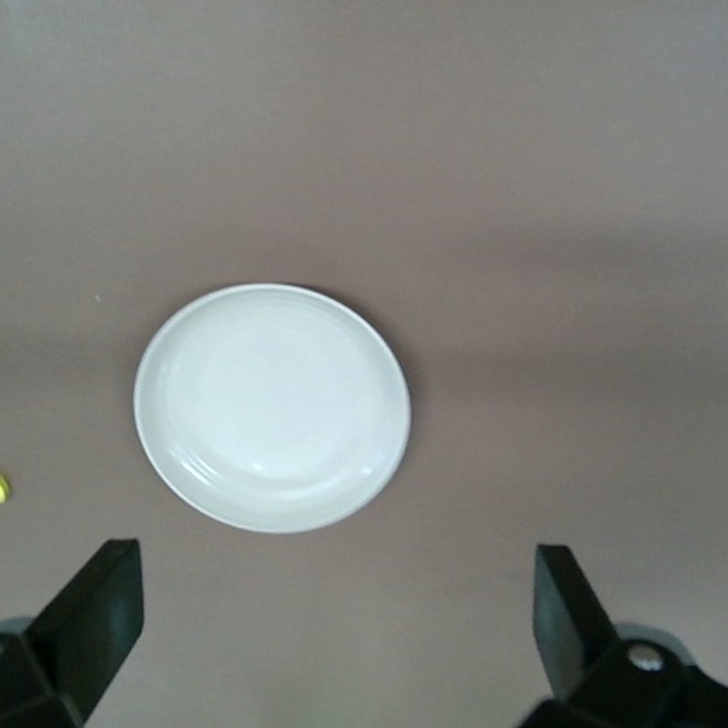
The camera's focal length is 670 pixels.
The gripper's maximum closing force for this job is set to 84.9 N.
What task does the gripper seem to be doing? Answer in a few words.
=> Possibly approaching a plate
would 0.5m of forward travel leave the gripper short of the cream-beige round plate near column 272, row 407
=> No
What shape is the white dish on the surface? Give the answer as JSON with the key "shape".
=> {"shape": "round"}
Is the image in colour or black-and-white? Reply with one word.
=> Colour
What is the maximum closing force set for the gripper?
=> The maximum closing force is set to 84.9 N.
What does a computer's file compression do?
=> It reduces the size of files so they take up less storage space.
